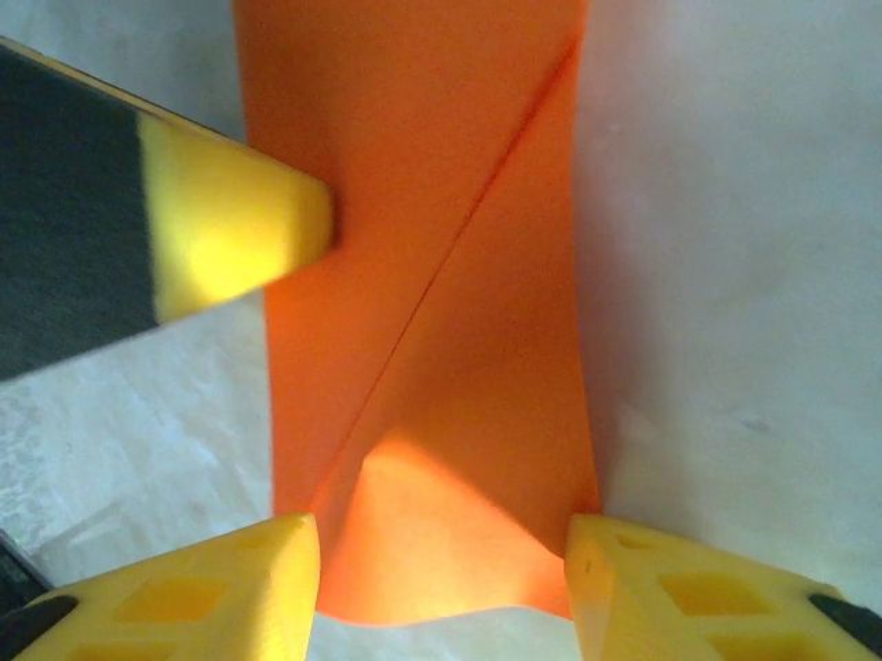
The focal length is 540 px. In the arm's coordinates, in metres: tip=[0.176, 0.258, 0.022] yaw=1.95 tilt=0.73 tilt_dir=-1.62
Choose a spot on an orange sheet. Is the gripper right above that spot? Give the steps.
Orange sheet: pixel (433, 444)
Where the gripper would land: (484, 513)
Offset right in the picture: about -0.012 m
Offset up in the picture: about 0.011 m
Picture right, in the arm's axes = (cos(yaw), sin(yaw)) = (cos(1.95), sin(1.95)) = (-0.370, 0.929)
Picture up, in the arm's axes = (-sin(yaw), cos(yaw)) = (-0.929, -0.370)
Move = offset right * picture right + offset up * picture up = -0.012 * (-0.370, 0.929) + 0.011 * (-0.929, -0.370) = (-0.006, -0.015) m
Target = tip + move = (0.176, 0.258) + (-0.006, -0.015) = (0.170, 0.243) m
Distance to move = sqrt((-0.006)^2 + (-0.015)^2) = 0.016 m
Lined up (within 0.02 m)? 0.016 < 0.02, so yes
